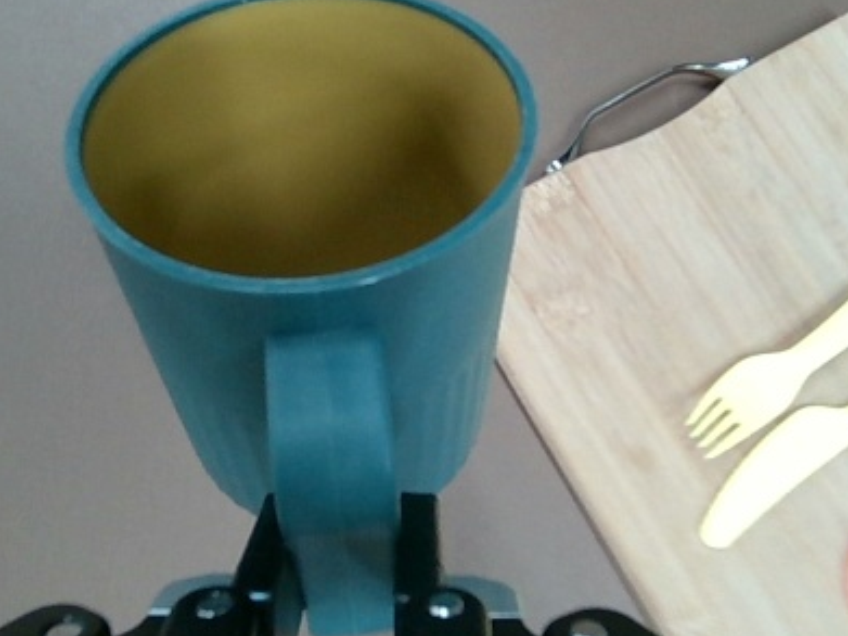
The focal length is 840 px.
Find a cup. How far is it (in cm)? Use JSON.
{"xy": [300, 157], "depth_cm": 20.3}
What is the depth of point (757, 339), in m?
0.356
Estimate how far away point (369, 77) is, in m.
0.190
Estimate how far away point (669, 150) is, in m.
0.375
